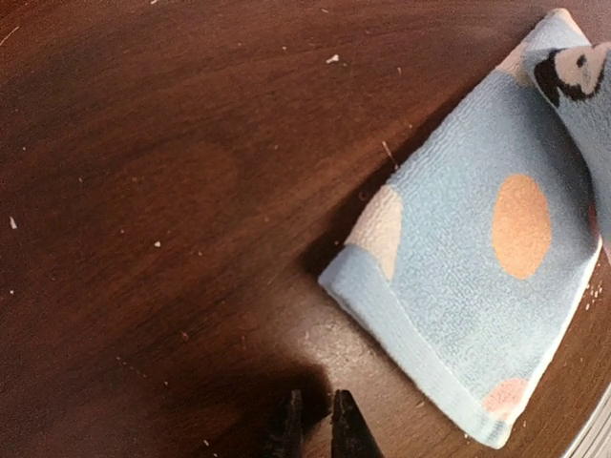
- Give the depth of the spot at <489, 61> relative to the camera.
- 12.7 cm.
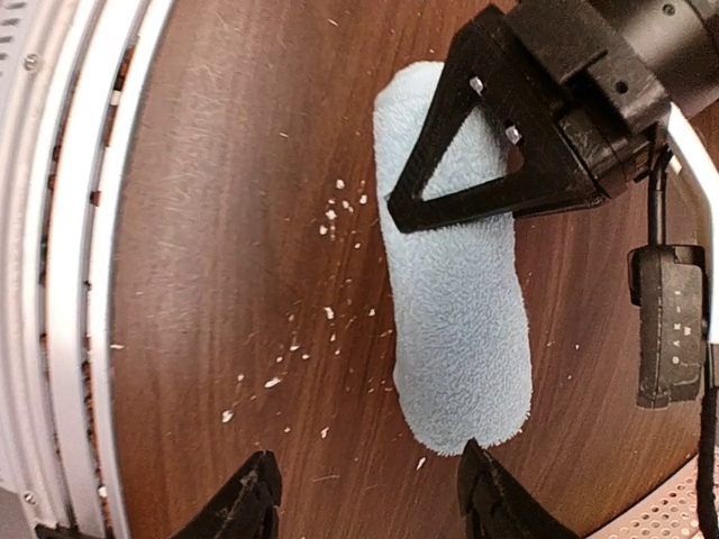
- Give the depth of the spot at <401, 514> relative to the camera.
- 21.3 cm.
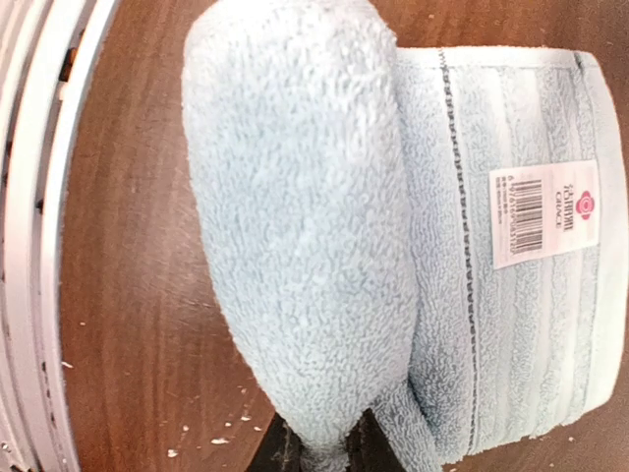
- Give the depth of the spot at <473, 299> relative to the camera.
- 9.5 cm.
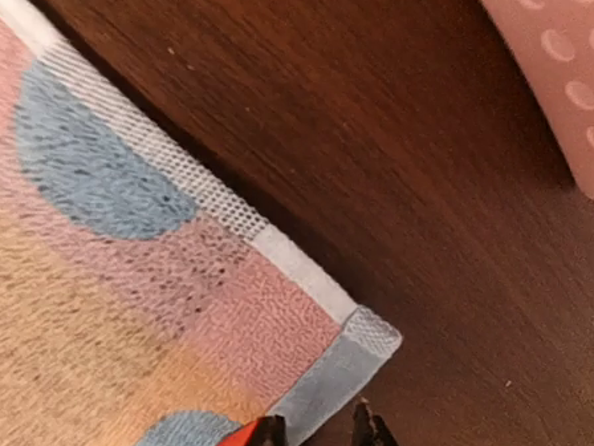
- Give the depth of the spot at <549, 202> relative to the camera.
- 12.6 cm.
